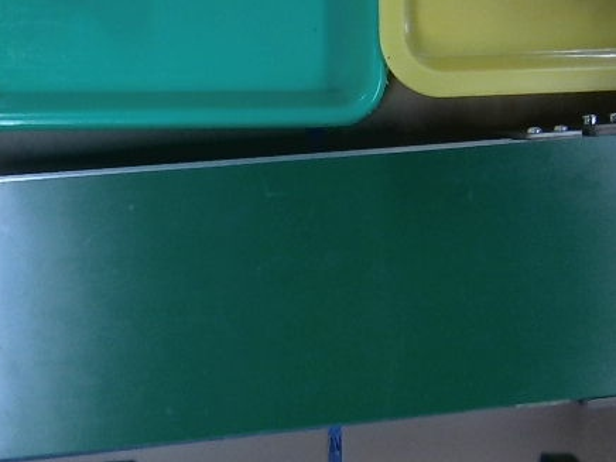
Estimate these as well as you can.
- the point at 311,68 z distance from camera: 39.4 centimeters
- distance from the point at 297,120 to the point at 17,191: 15.4 centimeters
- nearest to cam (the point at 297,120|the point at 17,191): The point at 17,191
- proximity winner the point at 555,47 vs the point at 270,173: The point at 270,173
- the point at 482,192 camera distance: 35.2 centimeters
